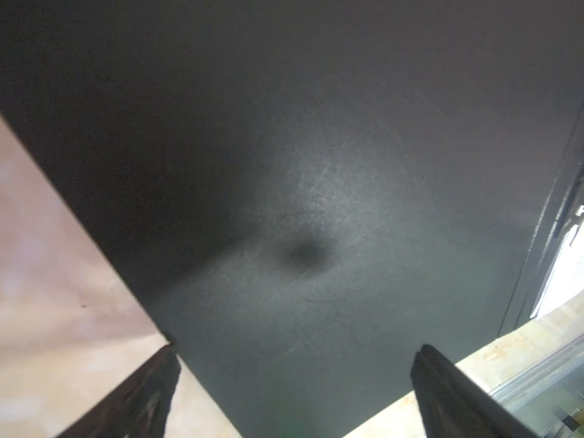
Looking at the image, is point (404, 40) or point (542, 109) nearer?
point (404, 40)

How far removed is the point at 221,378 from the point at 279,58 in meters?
0.14

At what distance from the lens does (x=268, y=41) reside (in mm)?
71

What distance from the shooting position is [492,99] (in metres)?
0.11

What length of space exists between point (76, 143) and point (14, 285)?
48mm

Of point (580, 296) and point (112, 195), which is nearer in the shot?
point (112, 195)

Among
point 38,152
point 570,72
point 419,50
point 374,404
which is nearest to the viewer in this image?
point 38,152

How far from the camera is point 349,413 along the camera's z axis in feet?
0.65

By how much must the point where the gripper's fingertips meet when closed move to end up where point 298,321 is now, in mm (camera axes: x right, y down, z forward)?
(2, -1, 33)

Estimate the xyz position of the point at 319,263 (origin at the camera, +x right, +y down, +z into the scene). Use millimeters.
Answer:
(13, 20, 115)

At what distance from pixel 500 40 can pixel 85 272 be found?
0.566ft

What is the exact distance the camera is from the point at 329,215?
0.10 metres

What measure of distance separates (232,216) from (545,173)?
18.3 cm

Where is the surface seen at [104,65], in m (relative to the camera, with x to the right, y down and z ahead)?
(-0.047, -0.036, 0.062)

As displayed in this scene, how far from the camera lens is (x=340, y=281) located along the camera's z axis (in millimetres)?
125

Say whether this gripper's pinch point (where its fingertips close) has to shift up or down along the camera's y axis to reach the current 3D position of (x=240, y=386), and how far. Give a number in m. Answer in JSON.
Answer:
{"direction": "down", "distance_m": 0.035}

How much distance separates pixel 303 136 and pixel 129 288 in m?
0.08

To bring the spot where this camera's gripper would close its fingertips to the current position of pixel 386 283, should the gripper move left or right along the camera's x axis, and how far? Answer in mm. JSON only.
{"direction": "right", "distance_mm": 52}

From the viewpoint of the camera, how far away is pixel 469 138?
0.11m

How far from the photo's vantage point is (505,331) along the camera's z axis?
238mm

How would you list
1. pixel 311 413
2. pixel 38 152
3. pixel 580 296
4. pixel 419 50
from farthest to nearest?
pixel 580 296
pixel 311 413
pixel 419 50
pixel 38 152

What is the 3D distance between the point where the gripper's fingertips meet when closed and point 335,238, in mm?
49

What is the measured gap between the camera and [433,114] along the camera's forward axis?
99 millimetres

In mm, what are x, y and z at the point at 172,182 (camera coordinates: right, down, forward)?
(-38, -11, 79)

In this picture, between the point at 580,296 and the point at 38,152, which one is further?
the point at 580,296

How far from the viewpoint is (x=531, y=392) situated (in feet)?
1.28

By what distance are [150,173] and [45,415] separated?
0.11 m
